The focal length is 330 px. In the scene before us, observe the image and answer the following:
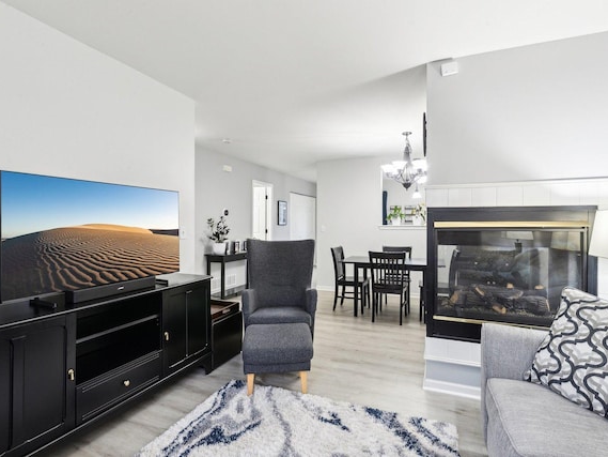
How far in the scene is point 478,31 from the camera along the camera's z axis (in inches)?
82.7

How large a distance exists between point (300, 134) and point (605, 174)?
10.8 ft

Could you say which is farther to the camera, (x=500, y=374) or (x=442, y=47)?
(x=442, y=47)

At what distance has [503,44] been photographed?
2247mm

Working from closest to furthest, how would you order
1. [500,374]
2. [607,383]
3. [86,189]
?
[607,383] < [500,374] < [86,189]

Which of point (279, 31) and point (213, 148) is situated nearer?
point (279, 31)

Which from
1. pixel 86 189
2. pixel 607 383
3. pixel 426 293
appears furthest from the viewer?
pixel 426 293

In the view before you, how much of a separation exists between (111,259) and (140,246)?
243mm

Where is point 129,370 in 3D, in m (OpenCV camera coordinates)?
(-1.08, 0.89, 2.10)

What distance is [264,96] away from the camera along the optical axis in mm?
3266

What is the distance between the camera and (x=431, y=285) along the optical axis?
8.17 ft

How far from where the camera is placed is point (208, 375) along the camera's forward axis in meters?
2.70

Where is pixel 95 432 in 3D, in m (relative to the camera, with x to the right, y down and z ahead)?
(-1.21, 1.19, 1.97)

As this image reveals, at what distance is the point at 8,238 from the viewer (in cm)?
170

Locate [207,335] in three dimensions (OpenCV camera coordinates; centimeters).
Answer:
(-79, 88, 277)

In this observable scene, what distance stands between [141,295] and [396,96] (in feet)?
9.23

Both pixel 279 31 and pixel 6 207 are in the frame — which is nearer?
pixel 6 207

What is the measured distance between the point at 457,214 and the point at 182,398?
2.37 metres

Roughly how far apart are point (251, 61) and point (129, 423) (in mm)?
2609

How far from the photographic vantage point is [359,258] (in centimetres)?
491

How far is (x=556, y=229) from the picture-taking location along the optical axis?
2198 millimetres

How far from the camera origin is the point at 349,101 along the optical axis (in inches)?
132

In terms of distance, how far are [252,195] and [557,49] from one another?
5.30 meters
